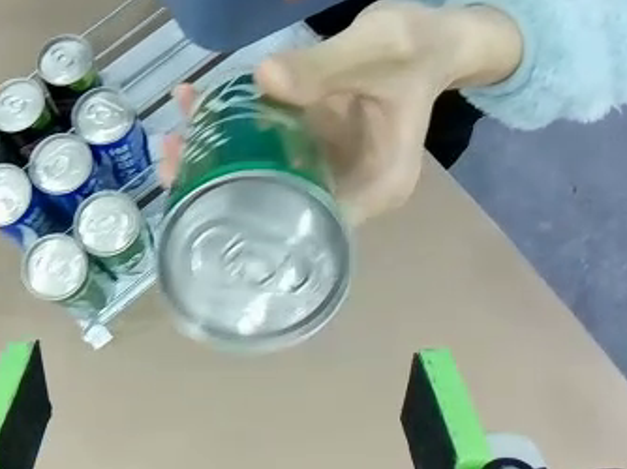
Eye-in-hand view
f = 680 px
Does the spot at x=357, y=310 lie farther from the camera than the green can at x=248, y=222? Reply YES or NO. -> YES
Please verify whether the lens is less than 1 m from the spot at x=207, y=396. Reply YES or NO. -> YES
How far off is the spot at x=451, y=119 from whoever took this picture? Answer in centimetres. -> 96.6 cm
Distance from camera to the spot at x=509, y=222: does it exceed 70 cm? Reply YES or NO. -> YES
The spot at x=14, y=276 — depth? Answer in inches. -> 24.7 in
